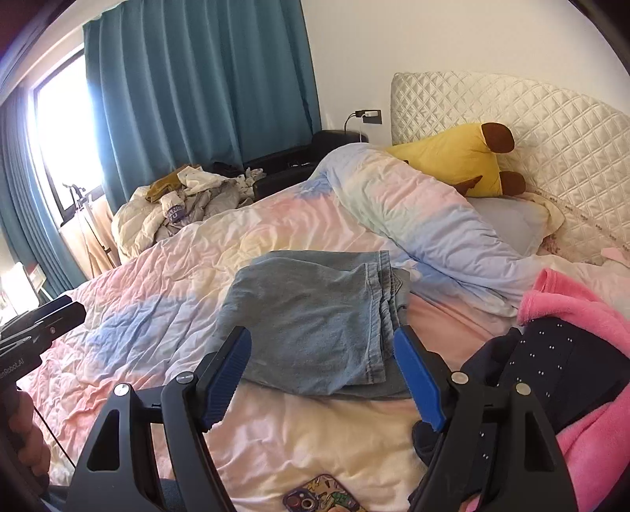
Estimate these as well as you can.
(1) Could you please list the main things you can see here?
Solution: Bed, folded grey-blue garment, yellow plush, curtains, clothes, phone, grippers
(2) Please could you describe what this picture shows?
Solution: Black gripper jaws with blue pads reach over a bed with pastel bedding, where a folded grey-blue garment lies near a yellow plush toy and other clothes.
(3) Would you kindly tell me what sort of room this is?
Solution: A bedroom
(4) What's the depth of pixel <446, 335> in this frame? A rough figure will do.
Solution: 350 millimetres
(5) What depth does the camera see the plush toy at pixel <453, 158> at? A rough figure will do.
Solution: 530 millimetres
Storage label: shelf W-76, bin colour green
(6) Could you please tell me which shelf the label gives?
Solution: The label gives shelf W-76.
